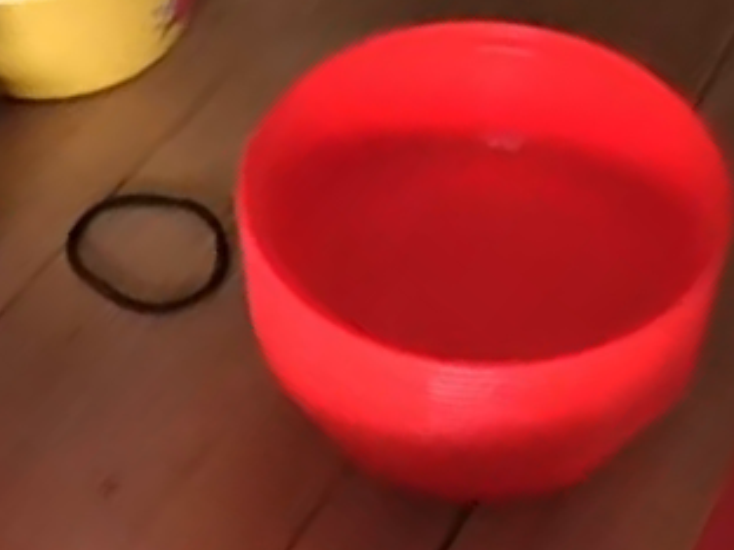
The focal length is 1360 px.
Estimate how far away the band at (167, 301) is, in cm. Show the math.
Endpoints: (63, 253), (233, 253)
True span ≈ 7.4 cm
Span in pixels = 233 − 63 = 170 px
Depth = focal length × true span ÷ span in pixels = 1360 × 7.4 ÷ 170 = 59.2 cm
